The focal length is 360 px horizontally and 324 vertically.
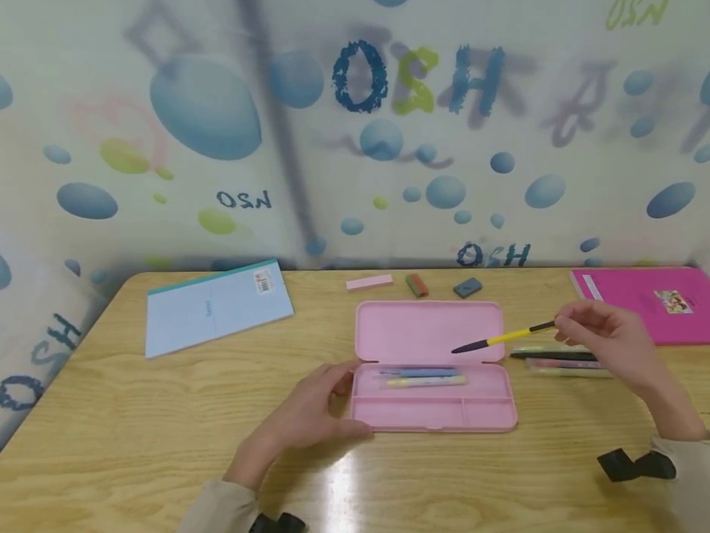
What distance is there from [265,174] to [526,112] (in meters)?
0.353

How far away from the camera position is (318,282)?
2.033 ft

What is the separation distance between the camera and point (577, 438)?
40.0cm

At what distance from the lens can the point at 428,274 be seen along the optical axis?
24.71 inches

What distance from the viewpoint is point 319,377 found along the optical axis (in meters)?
0.425

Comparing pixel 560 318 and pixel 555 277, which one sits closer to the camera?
pixel 560 318

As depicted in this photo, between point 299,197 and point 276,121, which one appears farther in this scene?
point 299,197

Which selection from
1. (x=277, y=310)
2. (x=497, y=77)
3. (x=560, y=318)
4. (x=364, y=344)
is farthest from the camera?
(x=277, y=310)

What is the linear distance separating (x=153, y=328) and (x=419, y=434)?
421 mm

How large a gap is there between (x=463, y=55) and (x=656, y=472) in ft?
1.648

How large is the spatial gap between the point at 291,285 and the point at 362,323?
0.567 ft

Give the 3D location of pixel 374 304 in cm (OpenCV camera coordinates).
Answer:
(2.8, 5.9, 50.8)

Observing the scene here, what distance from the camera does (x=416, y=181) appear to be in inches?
20.86

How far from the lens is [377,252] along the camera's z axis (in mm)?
625

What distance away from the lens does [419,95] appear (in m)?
0.445

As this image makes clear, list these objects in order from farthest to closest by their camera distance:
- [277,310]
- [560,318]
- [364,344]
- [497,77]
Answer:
[277,310]
[364,344]
[497,77]
[560,318]

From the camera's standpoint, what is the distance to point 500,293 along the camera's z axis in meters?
0.568

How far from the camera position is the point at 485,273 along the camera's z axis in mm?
615

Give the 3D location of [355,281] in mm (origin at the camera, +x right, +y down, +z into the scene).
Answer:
(3, 29, 608)

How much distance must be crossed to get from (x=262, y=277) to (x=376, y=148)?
30.3cm

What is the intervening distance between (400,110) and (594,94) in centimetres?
24.1

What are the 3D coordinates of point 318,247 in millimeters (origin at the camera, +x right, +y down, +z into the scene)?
(-60, -36, 613)

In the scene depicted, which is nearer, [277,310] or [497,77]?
[497,77]
